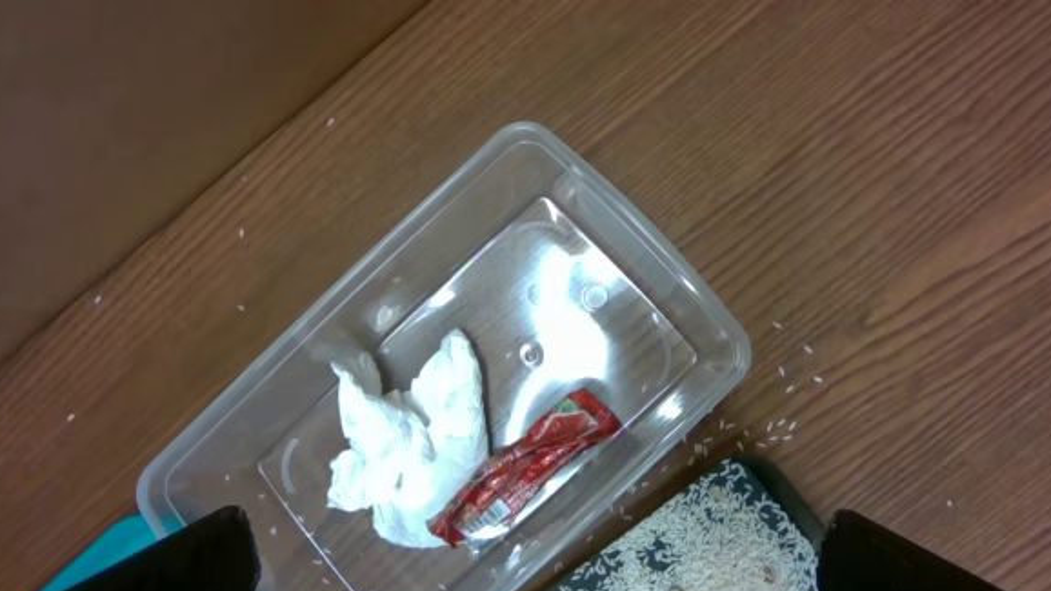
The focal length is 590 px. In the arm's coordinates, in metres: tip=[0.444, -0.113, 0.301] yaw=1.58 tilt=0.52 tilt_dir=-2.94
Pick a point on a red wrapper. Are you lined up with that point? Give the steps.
Red wrapper: at (579, 424)
Spot straight below the gripper: (586, 414)
Gap right in the picture ~ -0.005 m
Gap up in the picture ~ -0.007 m
Picture right, in the arm's axes = (cos(yaw), sin(yaw)) = (cos(1.58), sin(1.58)) = (-0.009, 1.000)
Picture up, in the arm's axes = (-sin(yaw), cos(yaw)) = (-1.000, -0.009)
Move = gap right * picture right + gap up * picture up = -0.005 * (-0.009, 1.000) + (-0.007) * (-1.000, -0.009) = (0.007, -0.005) m
New position = tip + move = (0.444, -0.113) + (0.007, -0.005) = (0.451, -0.118) m
Length of the move = sqrt(0.007**2 + (-0.005)**2) = 0.009 m
Lined up (within 0.02 m)? 0.009 < 0.02, so yes
